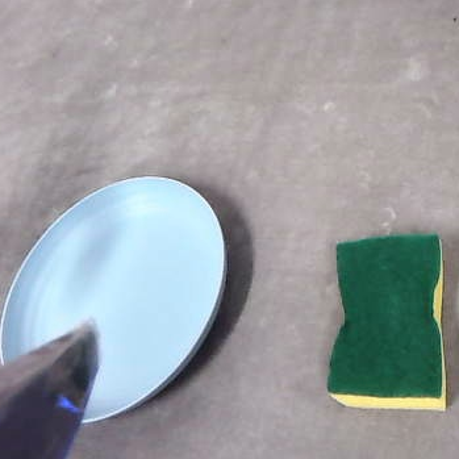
which is nearer, the sponge or the plate
Answer:
The sponge
Give me the longest visible dimension of the sponge.
Answer:
About 103 millimeters
What's the minimum gripper opening that fits around the sponge?
Answer:
About 60 millimeters
